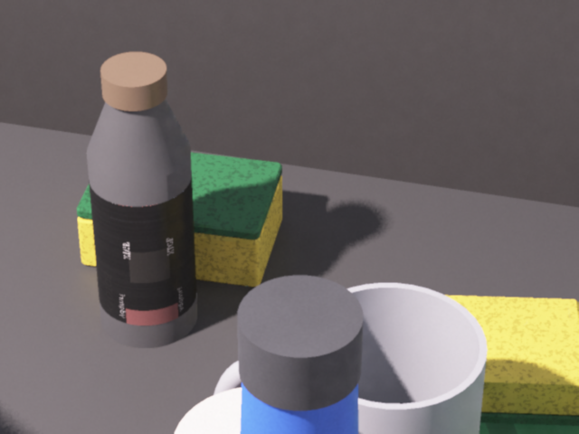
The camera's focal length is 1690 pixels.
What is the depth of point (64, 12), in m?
1.245
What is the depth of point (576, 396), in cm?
78.6
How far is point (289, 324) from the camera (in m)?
0.399
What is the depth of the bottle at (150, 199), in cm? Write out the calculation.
Physical size ≈ 4.8 cm
Edges: (91, 202), (192, 197)
Apparent size = √((192 − 91)² + (202 − 197)²) = 101 px
Distance = focal length × physical size ÷ apparent size = 1690 × 4.8 ÷ 101 = 80.3 cm
